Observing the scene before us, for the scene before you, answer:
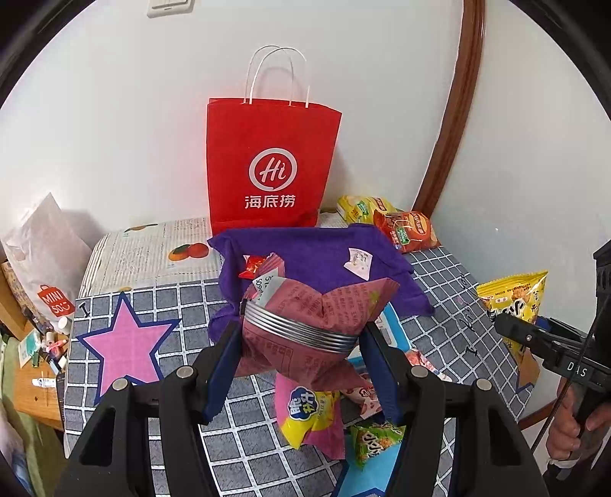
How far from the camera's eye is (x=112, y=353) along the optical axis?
239 millimetres

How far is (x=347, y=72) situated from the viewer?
38.6 centimetres

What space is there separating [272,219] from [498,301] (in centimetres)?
40.3

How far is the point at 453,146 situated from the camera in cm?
57.9

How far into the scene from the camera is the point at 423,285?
0.455 m

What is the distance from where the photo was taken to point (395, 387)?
0.068 m

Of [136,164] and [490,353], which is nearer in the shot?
[490,353]

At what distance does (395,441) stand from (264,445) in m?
0.148

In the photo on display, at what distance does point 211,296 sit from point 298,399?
0.219 metres

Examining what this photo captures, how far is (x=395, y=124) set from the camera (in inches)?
20.54

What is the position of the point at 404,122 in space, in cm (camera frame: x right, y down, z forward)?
(28.9, -40.0, 52.6)

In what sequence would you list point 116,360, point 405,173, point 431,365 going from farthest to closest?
point 405,173 > point 431,365 > point 116,360

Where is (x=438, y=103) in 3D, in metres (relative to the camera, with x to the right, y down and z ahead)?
(0.422, -0.497, 0.503)

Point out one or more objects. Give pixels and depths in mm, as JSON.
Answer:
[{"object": "red paper bag", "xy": [271, 164], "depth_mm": 371}]

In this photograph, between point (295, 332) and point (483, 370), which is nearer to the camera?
point (295, 332)

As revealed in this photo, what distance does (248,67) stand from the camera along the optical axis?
321mm

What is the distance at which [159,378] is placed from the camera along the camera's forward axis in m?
0.240

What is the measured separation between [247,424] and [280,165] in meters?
0.390
